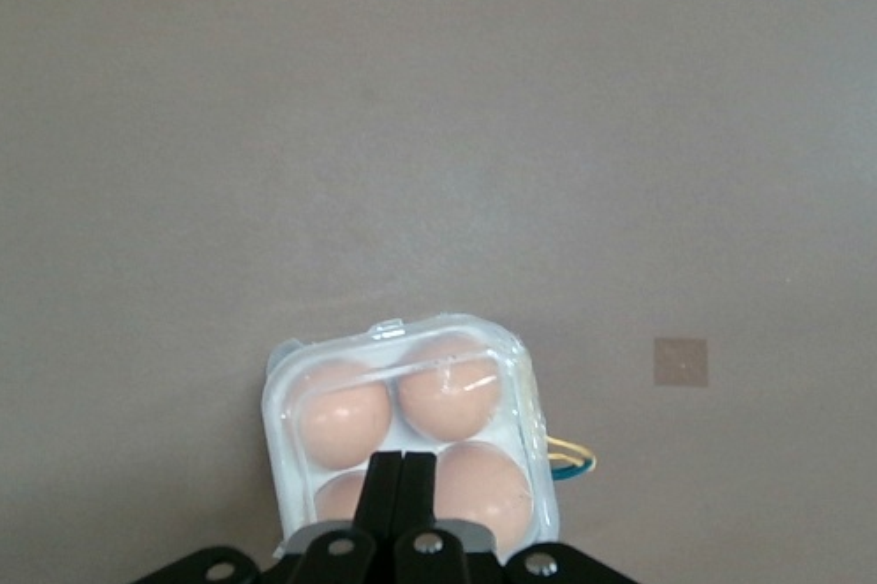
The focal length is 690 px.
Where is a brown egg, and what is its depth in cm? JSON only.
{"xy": [449, 401], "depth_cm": 25.4}
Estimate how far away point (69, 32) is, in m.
0.30
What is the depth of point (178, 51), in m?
0.31
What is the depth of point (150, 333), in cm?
28.5
